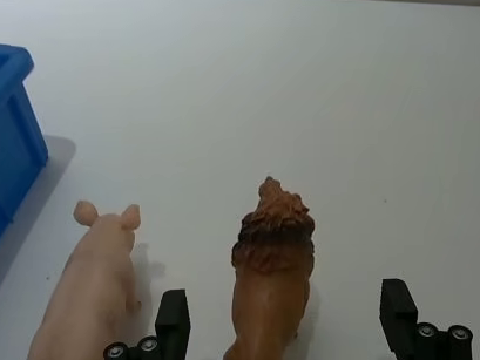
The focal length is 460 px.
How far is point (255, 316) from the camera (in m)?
0.159
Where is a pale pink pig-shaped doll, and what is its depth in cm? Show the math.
Location: (92, 301)
Opposite edges: (49, 300), (125, 320)
Apparent span = √((125 - 49)² + (320 - 300)²) = 79 px
Real span ≈ 3.0 cm
Depth = focal length × real span / apparent span = 460 × 3.0 / 79 = 17.5 cm
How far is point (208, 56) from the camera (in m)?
0.392
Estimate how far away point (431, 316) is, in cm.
23.0
